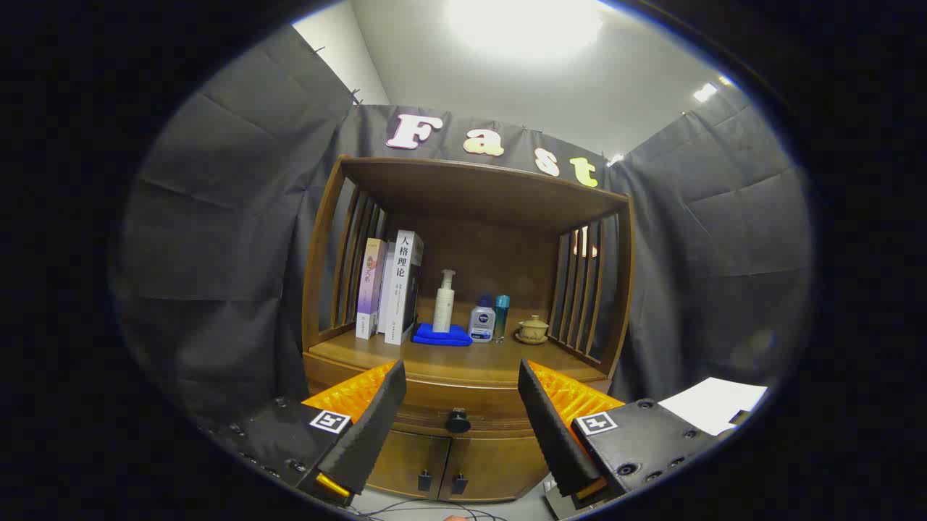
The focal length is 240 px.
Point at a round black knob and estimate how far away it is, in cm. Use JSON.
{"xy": [458, 424], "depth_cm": 27.0}
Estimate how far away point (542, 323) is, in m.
0.589
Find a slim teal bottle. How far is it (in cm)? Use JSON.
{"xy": [503, 297], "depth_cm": 58.9}
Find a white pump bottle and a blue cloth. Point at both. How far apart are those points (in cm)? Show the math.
White pump bottle: at (445, 294), depth ≈ 57.0 cm
Blue cloth: at (455, 337), depth ≈ 51.1 cm
Offset in the image plane ≈ 10.9 cm
Depth offset = 57.0 - 51.1 = 5.9 cm
Distance = sqrt(offset in the image plane^2 + depth offset^2) = sqrt(10.9^2 + 5.9^2) = 12.4 cm
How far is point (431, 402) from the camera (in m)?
0.305
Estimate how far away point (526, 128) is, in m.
1.290
